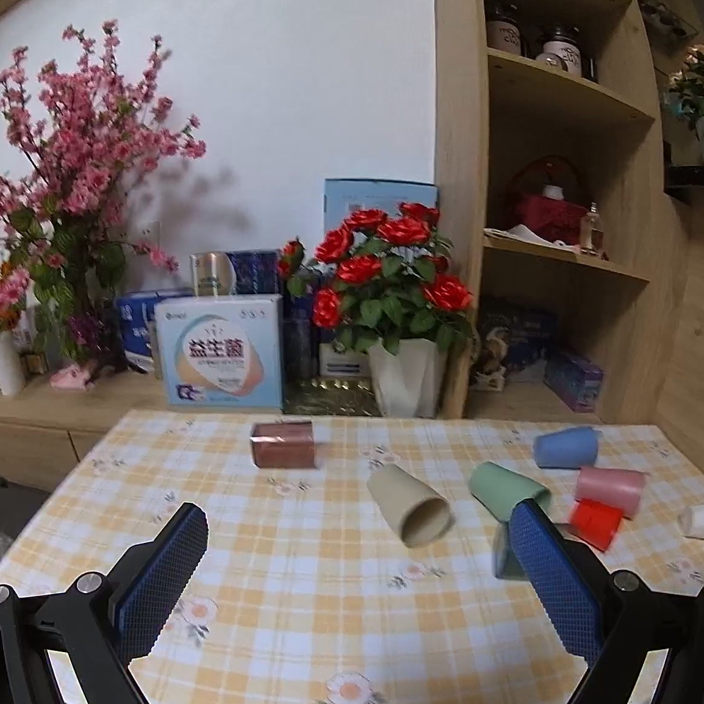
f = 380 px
distance between the blue cup located at (573, 448) and the green cup located at (499, 487) (centimetres)	20.1
camera range to the beige cup located at (397, 490) (centimetres)	43.8
viewer distance to the green cup located at (499, 487) (centimetres)	45.0
the beige cup located at (397, 490) grasp width (centimetres)	6.5
